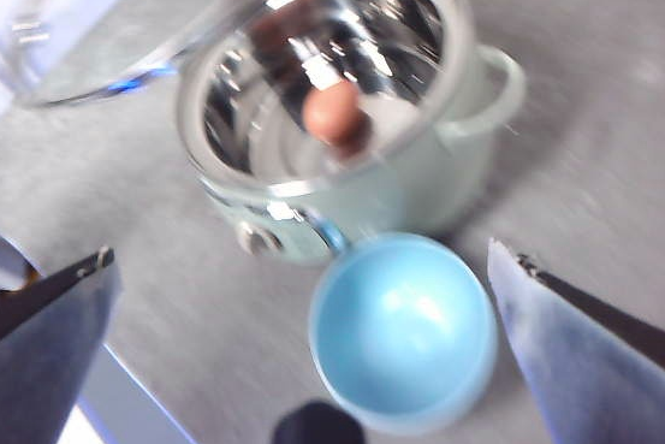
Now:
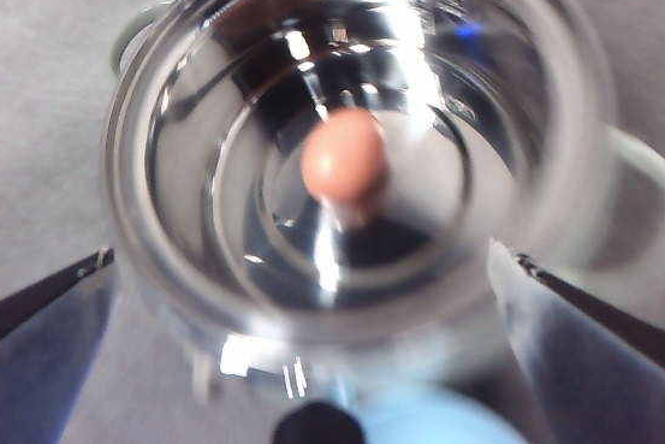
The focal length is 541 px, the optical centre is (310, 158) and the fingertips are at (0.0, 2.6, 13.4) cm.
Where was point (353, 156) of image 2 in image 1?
[337, 107]
